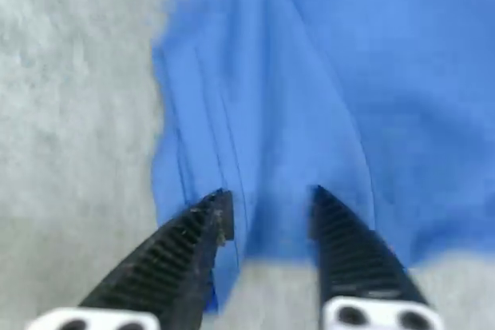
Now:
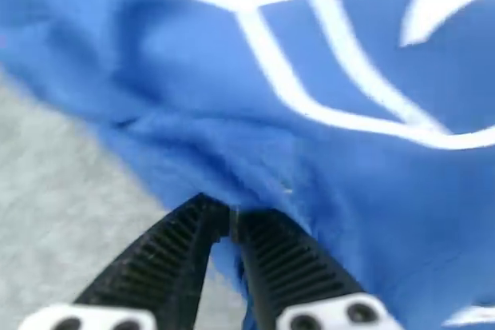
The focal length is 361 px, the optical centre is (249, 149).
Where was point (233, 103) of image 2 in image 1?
out of view
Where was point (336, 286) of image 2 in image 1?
on the gripper
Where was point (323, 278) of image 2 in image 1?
on the gripper
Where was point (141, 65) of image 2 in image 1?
out of view
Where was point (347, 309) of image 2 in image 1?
on the gripper
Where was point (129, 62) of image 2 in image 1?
out of view
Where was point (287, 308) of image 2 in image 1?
on the gripper
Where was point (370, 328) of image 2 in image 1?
on the gripper
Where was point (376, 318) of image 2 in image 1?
on the gripper
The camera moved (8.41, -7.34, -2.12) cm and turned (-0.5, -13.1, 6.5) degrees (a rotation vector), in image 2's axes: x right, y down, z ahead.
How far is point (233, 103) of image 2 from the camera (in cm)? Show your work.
In image 1: out of view, so can't triangulate
Estimated depth ≈ 12.3 cm
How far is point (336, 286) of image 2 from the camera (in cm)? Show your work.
In image 1: it moves with the camera, so can't triangulate
Estimated depth ≈ 8.7 cm
